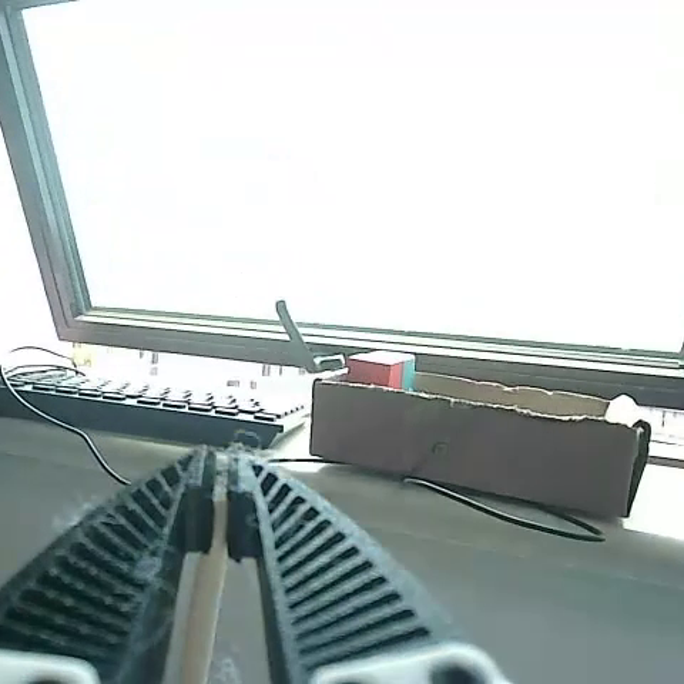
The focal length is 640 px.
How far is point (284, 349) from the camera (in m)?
0.812
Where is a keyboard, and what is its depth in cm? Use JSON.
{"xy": [151, 409], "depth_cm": 45.6}
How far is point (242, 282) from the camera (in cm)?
83.5
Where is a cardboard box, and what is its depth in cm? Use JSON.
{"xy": [560, 449], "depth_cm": 34.0}
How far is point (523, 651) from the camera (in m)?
0.383
